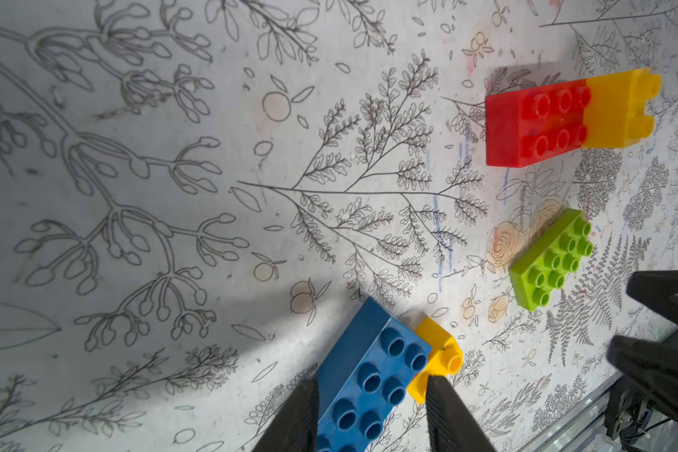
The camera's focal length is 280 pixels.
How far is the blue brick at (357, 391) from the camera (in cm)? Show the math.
Actual size ≈ 3.6 cm
Edges: (320, 367), (389, 413)
Size in the image = √((389 - 320)² + (413 - 367)²) = 83 px
Distance = focal length · actual size / size in the image = 280 · 3.6 / 83 = 12.1 cm
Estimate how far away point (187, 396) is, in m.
0.102
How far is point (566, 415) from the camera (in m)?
0.264
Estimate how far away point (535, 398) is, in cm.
22.9
